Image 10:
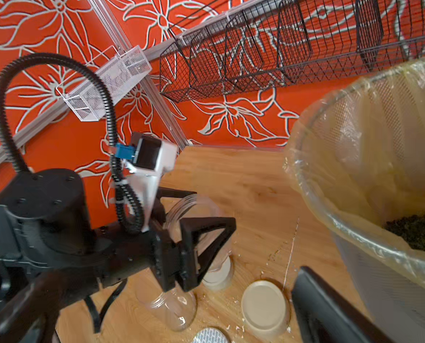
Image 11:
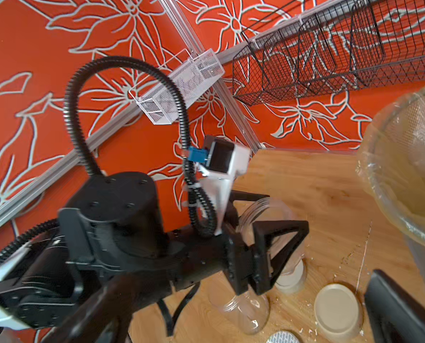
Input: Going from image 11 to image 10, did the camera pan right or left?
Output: right
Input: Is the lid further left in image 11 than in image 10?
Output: no
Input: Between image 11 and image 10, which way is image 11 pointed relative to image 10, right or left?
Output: left
